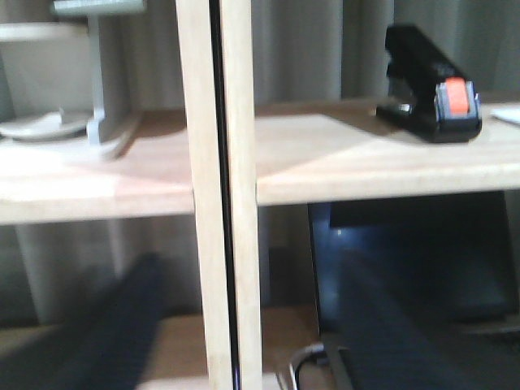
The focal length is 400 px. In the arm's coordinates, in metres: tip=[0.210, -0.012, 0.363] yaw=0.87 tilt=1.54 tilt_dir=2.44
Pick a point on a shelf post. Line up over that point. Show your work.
Shelf post: pixel (218, 195)
Where the gripper would land: (254, 366)
Error right in the image ≈ -0.019 m
Error up in the image ≈ 0.139 m
Image right, in the arm's axes = (cos(yaw), sin(yaw)) = (cos(0.87), sin(0.87)) = (0.645, 0.764)
Image up, in the arm's axes = (-sin(yaw), cos(yaw)) = (-0.764, 0.645)
Move = error right × image right + error up × image up = -0.019 × (0.645, 0.764) + 0.139 × (-0.764, 0.645) = (-0.118, 0.075) m
New position = tip + move = (0.210, -0.012) + (-0.118, 0.075) = (0.092, 0.063) m
Distance to move = √((-0.118)² + 0.075²) = 0.140 m
Lined up to begin with (within 0.02 m)? 0.140 ≥ 0.02, so no
